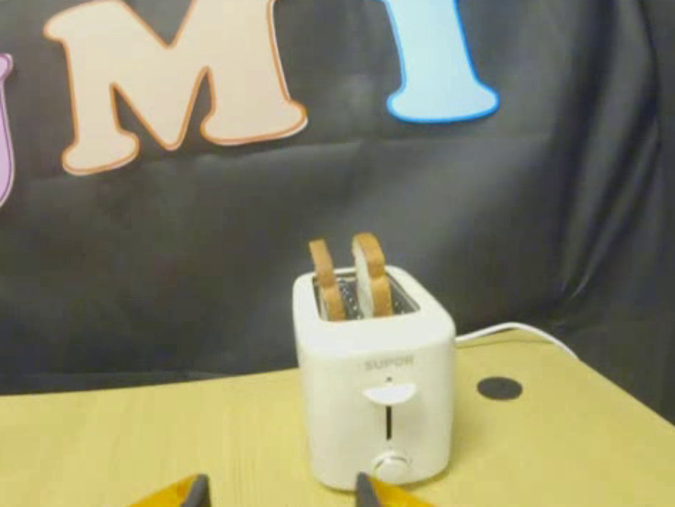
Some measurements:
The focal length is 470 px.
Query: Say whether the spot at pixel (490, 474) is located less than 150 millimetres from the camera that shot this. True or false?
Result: false
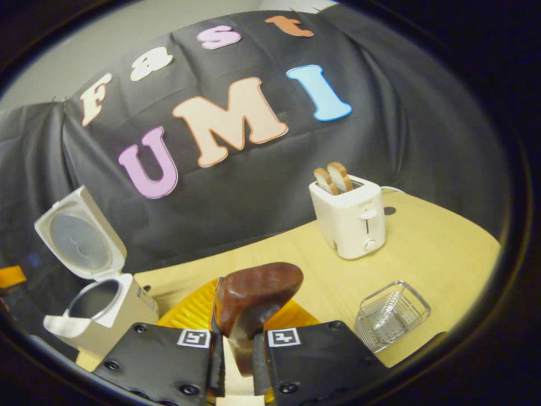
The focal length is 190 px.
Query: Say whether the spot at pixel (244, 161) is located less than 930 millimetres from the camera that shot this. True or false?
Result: true
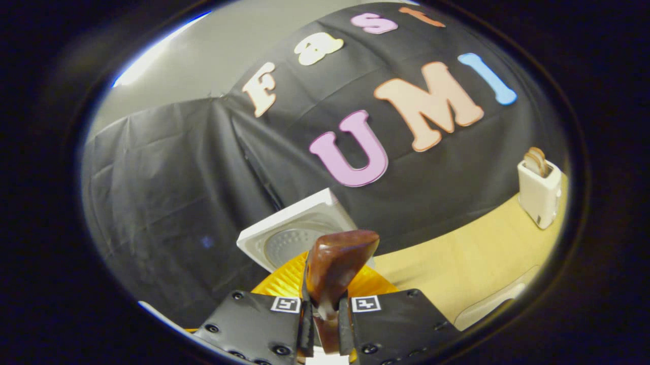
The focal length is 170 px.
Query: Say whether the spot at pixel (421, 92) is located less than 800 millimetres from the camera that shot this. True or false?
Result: true
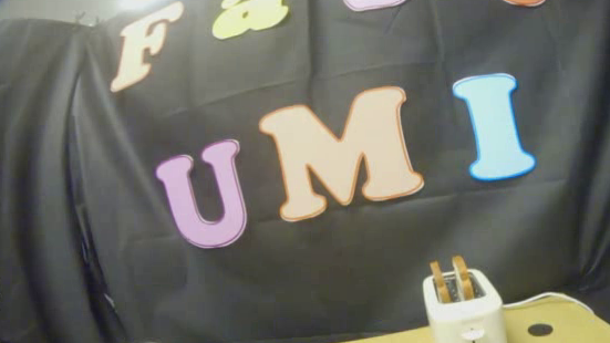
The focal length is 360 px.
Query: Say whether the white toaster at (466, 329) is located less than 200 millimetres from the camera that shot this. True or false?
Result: false
